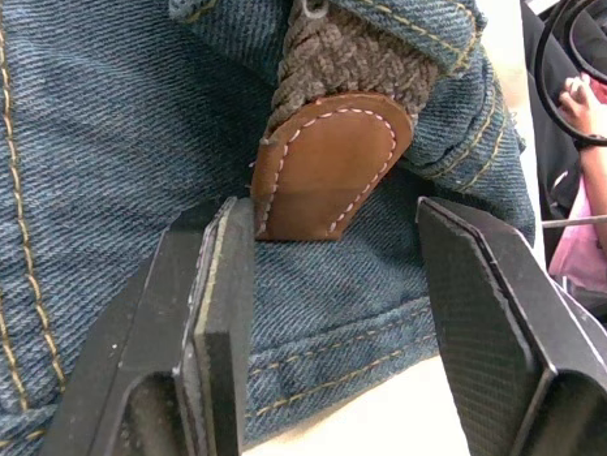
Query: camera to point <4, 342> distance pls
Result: 2.8 inches
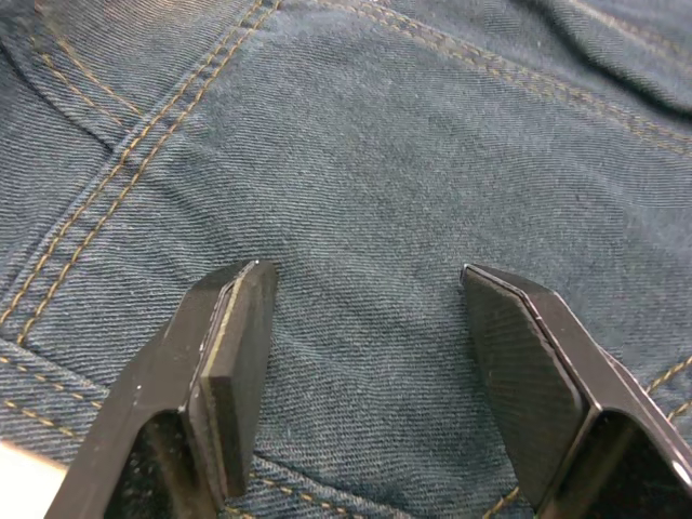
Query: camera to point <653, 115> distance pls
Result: 5.3 inches
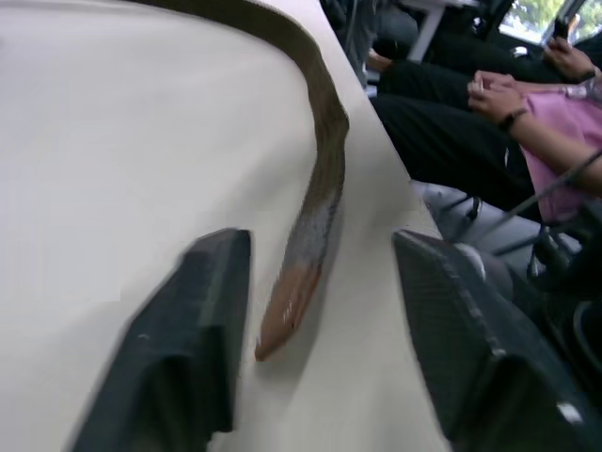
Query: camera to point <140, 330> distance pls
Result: 2.4 inches
